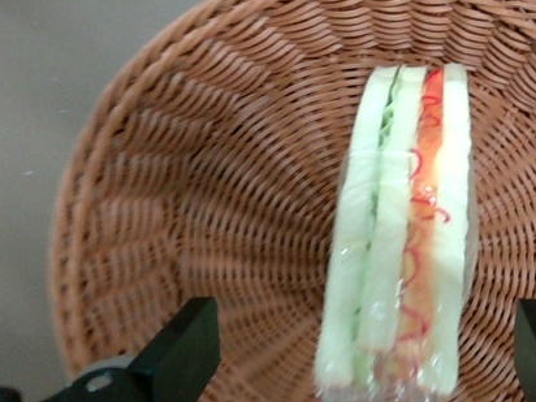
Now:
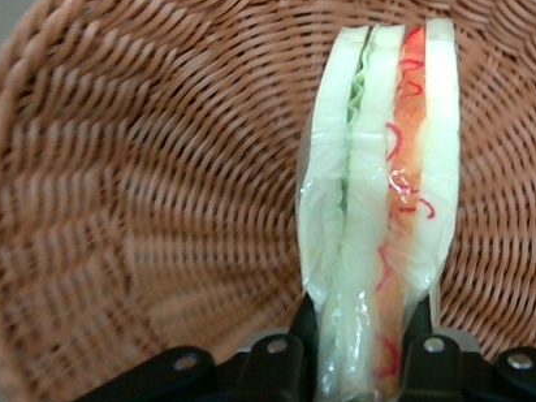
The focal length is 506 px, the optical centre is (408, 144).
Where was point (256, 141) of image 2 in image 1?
[305, 177]
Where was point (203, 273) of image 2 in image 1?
[251, 290]
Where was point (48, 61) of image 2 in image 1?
[140, 105]
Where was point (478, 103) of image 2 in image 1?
[496, 152]
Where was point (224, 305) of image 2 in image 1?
[266, 318]
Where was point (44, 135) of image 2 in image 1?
[127, 166]
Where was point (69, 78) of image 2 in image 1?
[153, 118]
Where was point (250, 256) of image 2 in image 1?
[293, 277]
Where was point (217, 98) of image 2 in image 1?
[272, 138]
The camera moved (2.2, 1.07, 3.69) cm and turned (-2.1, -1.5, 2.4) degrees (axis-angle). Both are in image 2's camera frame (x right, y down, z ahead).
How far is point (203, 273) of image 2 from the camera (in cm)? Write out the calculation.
Match in image 1: (251, 290)
Lens distortion: small
Without the rotation = (251, 290) rotated by (2.1, 1.5, -2.4) degrees = (273, 275)
Disparity in x = 273 − 203 = 70 px
Pixels from centre = 273 − 408 = -135 px
Depth = (focal length × move right − pixels from centre × move ahead) / disparity = (506 × 2.2 − (-135) × 3.69) / 70 = (1113.2 − (-498.15)) / 70 = 1611.35 / 70 = 23.0 cm
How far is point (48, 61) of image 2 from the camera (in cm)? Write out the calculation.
Match in image 1: (140, 105)
Lens distortion: small
Without the rotation = (140, 105) rotated by (2.1, 1.5, -2.4) degrees = (154, 98)
Disparity in x = 154 − 48 = 106 px
Pixels from centre = 154 − 408 = -254 px
Depth = (focal length × move right − pixels from centre × move ahead) / disparity = (506 × 2.2 − (-254) × 3.69) / 106 = (1113.2 − (-937.26)) / 106 = 2050.46 / 106 = 19.3 cm
